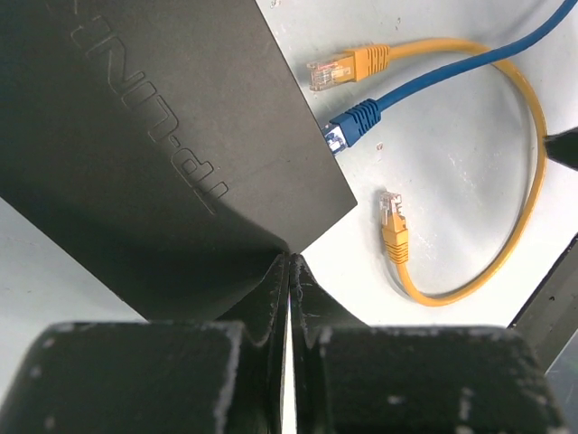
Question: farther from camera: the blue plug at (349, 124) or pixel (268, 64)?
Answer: blue plug at (349, 124)

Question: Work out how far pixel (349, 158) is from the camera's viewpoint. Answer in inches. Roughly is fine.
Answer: 7

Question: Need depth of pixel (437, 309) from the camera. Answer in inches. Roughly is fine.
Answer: 11

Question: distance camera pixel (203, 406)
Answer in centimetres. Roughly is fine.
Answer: 3

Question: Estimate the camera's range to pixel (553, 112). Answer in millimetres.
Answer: 258

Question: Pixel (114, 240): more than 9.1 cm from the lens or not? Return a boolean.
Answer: true

